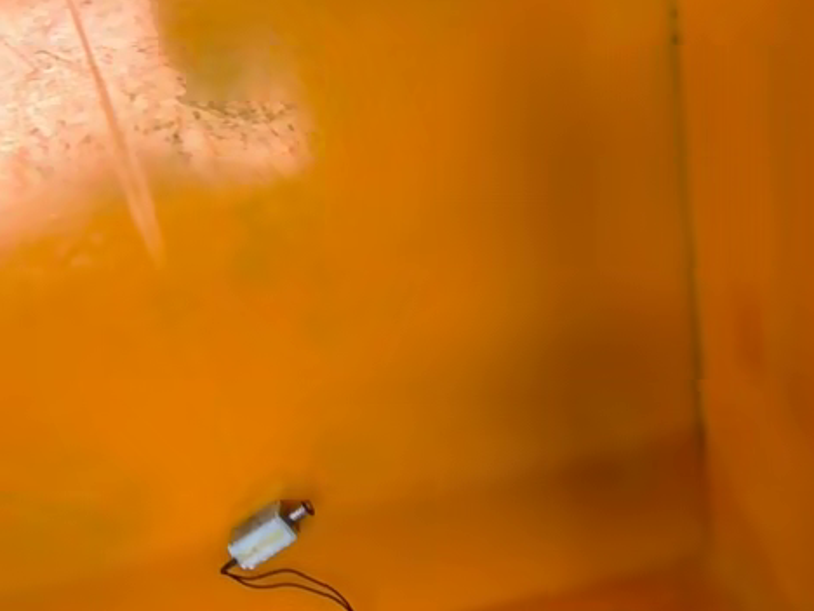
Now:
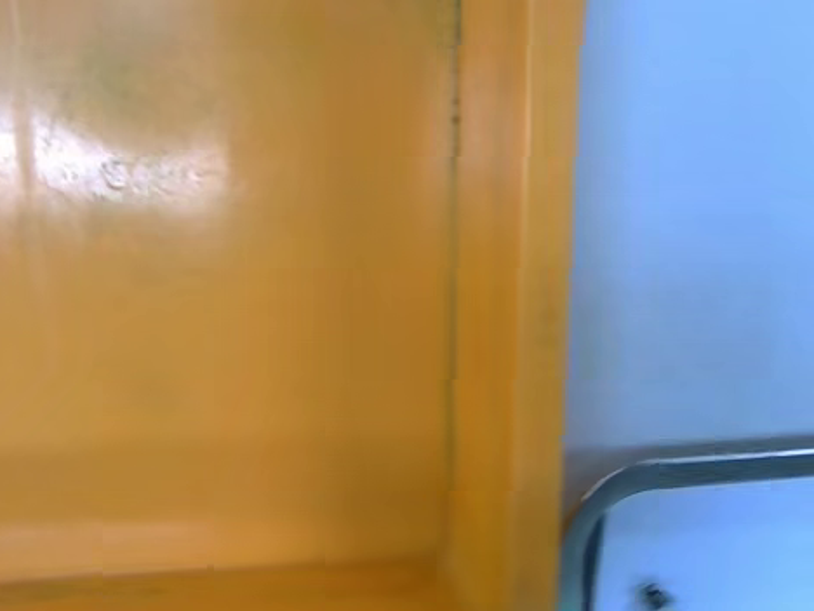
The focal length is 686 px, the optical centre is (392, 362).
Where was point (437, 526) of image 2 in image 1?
[695, 528]
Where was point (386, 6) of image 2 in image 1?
out of view
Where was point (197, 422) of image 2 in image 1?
[410, 477]
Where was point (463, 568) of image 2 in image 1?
[745, 579]
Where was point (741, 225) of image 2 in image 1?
out of view
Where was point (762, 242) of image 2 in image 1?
out of view
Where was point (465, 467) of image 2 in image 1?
[736, 471]
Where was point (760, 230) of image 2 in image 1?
out of view
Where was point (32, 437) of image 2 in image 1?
[233, 530]
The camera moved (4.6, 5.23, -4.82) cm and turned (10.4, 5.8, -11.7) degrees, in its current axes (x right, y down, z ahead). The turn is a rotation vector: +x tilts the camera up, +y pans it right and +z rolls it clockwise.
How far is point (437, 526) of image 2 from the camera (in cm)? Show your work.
In image 1: (695, 528)
Lens distortion: small
With the camera's turn undone = (695, 528) rotated by (-10.4, -5.8, 11.7) degrees = (580, 712)
Shift in y = 712 - 526 = 186 px
Pixels from centre = 712 - 362 = 350 px
Depth = (focal length * move down - pixels from centre * move ahead) / shift = (686 * 5.23 - 350 * (-4.82)) / 186 = (3587.78 - (-1687)) / 186 = 5274.78 / 186 = 28.4 cm
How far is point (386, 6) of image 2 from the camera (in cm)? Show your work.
In image 1: out of view, so can't triangulate
Depth ≈ 24.0 cm
